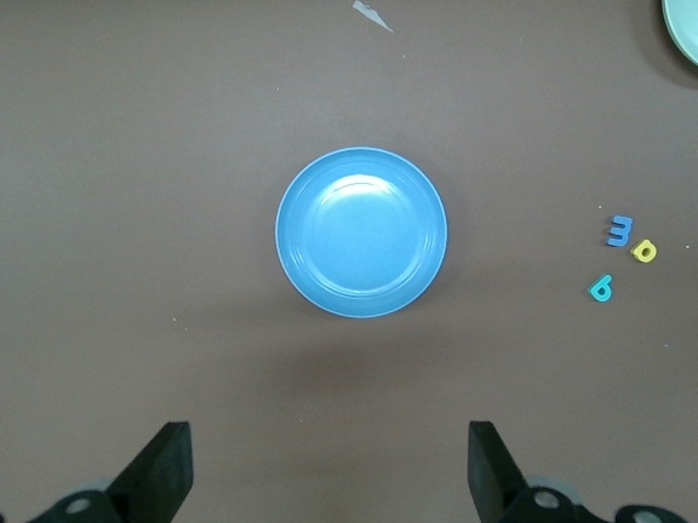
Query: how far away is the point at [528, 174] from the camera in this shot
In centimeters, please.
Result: It's roughly 55.5 cm from the lens.
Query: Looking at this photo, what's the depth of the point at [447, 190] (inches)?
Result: Roughly 22.0 in.
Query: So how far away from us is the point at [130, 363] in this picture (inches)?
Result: Roughly 23.2 in.
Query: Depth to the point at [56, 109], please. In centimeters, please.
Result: Depth: 54.5 cm.
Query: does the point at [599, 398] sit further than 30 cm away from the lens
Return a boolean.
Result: True
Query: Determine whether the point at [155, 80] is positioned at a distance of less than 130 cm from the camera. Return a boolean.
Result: True
